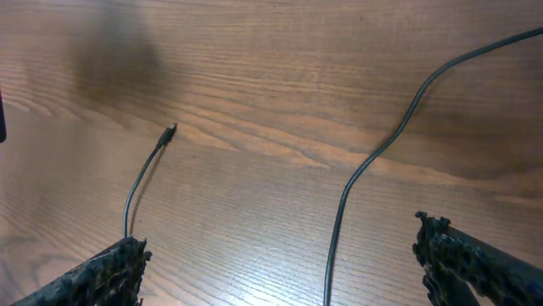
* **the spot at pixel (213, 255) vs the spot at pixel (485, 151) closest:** The spot at pixel (485, 151)
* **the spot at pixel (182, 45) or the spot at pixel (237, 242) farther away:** The spot at pixel (182, 45)
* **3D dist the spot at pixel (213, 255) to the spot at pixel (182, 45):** 27 cm
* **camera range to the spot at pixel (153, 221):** 33 cm
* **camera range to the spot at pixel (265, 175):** 30 cm
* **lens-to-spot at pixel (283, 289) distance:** 26 cm
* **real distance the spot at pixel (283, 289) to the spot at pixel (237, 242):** 6 cm
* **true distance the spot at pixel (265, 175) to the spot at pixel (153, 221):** 15 cm
